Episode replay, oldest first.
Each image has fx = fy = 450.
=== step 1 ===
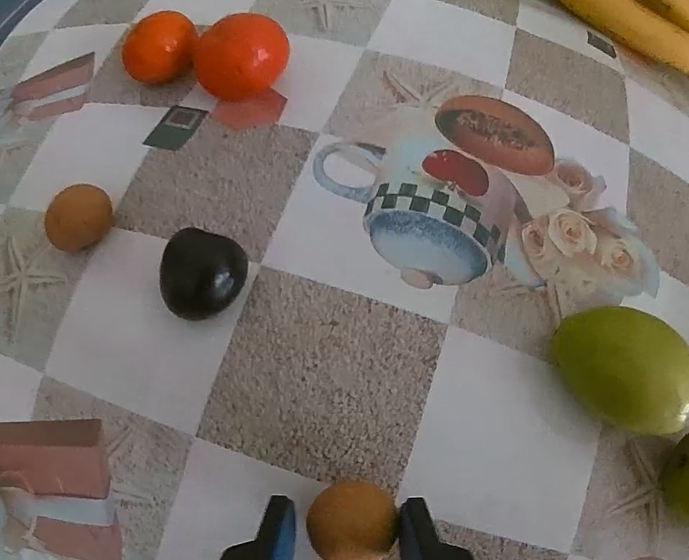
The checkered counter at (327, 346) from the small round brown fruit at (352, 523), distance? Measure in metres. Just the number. 0.057
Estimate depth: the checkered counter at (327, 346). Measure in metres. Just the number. 0.140
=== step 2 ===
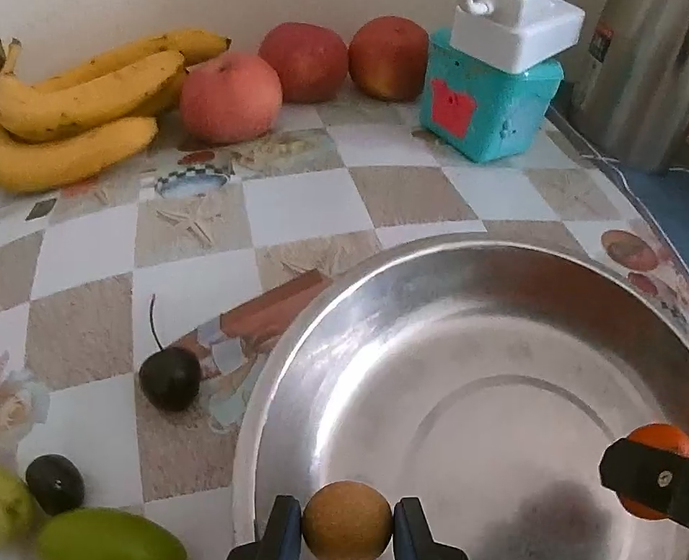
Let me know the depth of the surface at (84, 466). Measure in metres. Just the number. 0.153
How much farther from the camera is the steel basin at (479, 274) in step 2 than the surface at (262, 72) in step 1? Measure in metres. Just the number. 0.044
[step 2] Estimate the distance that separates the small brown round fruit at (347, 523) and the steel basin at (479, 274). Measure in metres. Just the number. 0.139
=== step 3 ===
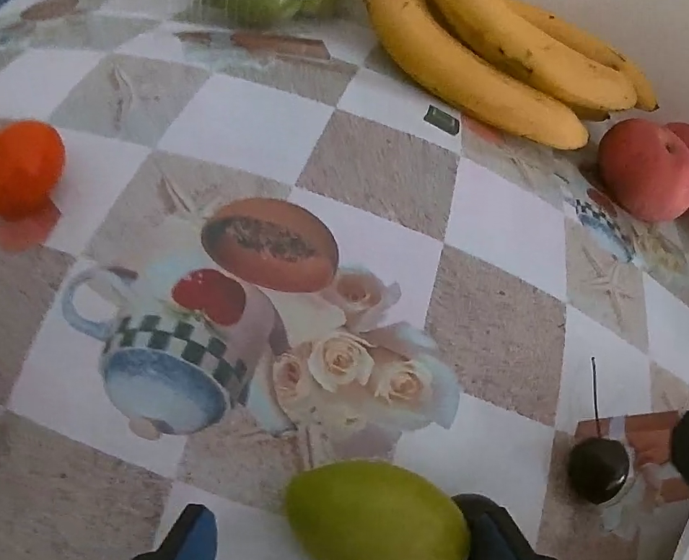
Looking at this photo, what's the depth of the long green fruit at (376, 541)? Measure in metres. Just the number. 0.093
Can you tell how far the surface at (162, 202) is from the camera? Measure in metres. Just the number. 0.165
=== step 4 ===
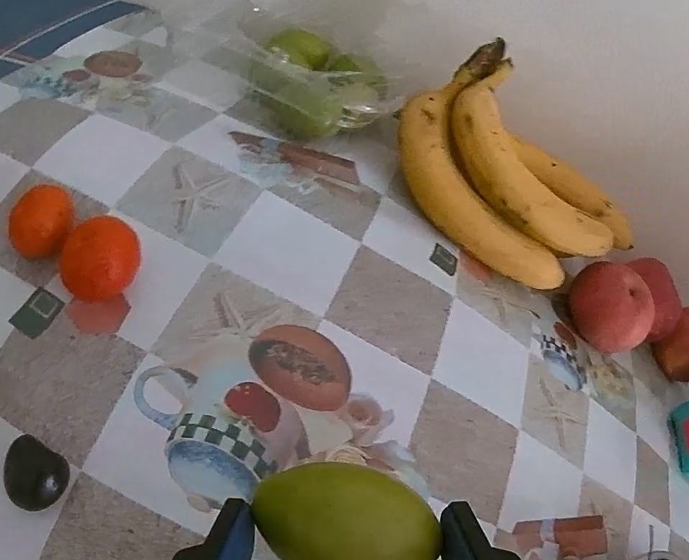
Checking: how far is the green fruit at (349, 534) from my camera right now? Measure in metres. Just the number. 0.091
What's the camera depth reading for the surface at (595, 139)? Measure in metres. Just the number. 0.346
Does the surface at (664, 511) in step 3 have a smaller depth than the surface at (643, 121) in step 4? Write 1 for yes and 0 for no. 1
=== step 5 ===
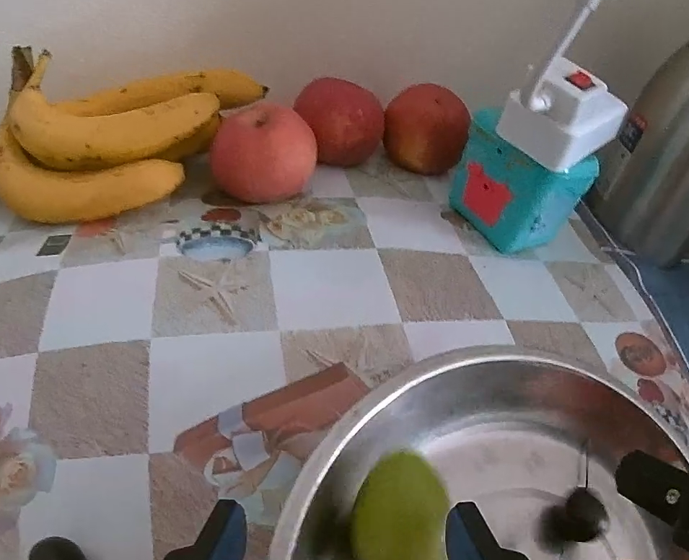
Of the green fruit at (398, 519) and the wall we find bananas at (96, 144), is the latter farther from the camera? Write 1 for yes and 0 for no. 1
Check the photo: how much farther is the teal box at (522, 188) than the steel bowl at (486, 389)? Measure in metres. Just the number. 0.077
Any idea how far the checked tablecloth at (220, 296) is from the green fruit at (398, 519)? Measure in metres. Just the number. 0.152
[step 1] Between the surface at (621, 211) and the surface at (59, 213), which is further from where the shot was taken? surface at (621, 211)
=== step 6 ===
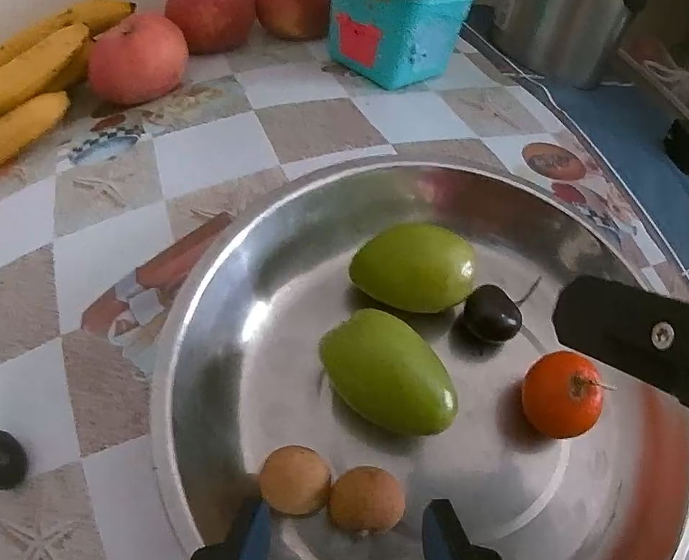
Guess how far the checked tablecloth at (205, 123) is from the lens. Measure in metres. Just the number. 0.264
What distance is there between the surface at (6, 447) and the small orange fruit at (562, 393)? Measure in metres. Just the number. 0.227
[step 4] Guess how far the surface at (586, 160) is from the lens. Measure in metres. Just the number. 0.362
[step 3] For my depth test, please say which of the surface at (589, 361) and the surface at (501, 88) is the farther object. surface at (501, 88)
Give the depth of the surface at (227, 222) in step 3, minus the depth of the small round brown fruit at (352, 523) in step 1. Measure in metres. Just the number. 0.066
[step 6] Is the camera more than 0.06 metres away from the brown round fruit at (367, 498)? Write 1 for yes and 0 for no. 1
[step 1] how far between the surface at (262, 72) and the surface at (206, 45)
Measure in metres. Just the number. 0.026
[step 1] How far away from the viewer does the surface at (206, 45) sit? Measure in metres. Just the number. 0.156
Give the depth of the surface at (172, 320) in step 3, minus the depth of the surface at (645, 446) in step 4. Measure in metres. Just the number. -0.145
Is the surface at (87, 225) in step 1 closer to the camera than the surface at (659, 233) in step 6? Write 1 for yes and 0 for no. 1
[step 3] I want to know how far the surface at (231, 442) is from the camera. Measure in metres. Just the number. 0.127
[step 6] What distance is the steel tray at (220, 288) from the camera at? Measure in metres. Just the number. 0.168
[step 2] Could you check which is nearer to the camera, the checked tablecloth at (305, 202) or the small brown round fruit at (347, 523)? small brown round fruit
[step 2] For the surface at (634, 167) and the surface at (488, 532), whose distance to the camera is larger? surface at (634, 167)
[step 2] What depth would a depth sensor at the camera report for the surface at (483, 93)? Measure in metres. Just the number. 0.268
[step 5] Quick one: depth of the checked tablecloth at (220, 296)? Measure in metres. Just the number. 0.234
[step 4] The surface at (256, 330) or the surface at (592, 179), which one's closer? surface at (256, 330)
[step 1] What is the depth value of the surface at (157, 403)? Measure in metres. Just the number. 0.131
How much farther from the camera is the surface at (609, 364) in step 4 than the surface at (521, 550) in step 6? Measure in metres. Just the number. 0.174
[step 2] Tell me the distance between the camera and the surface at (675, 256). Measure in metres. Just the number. 0.272
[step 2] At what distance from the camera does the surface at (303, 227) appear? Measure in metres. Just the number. 0.245
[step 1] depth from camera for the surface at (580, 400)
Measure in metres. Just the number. 0.125
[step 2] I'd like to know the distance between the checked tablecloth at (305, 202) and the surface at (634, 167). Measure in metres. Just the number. 0.322
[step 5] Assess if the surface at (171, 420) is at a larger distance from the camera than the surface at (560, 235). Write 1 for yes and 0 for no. 0
